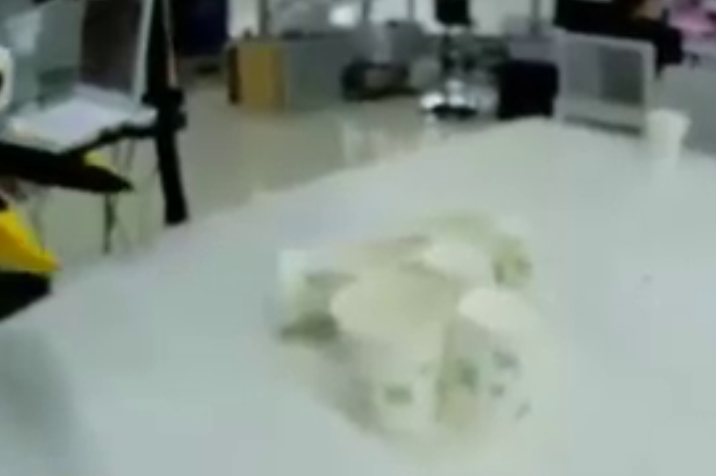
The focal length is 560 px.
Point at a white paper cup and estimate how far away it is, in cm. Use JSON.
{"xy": [390, 314], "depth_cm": 32.9}
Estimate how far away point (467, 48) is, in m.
4.96
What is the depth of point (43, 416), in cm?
33.3
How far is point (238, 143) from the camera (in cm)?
410.7
